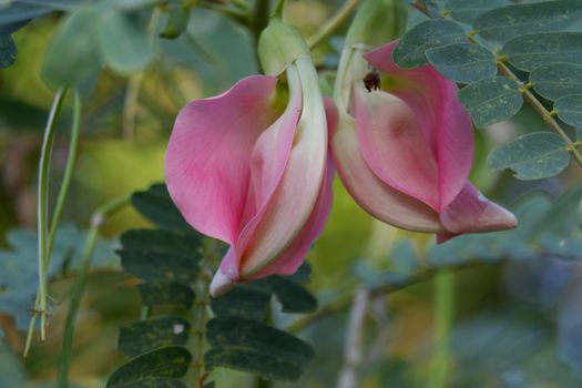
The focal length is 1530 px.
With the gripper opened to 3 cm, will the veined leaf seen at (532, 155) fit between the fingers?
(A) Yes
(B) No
(A)
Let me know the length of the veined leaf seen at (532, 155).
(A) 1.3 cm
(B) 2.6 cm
(B)
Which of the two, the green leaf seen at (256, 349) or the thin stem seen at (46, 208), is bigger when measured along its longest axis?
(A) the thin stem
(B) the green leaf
(A)
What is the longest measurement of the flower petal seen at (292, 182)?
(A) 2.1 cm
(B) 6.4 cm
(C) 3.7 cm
(B)
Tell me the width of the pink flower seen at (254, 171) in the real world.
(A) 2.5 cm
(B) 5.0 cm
(B)
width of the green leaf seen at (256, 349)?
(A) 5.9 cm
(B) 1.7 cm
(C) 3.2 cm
(B)
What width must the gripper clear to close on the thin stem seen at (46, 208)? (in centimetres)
0.3 cm.
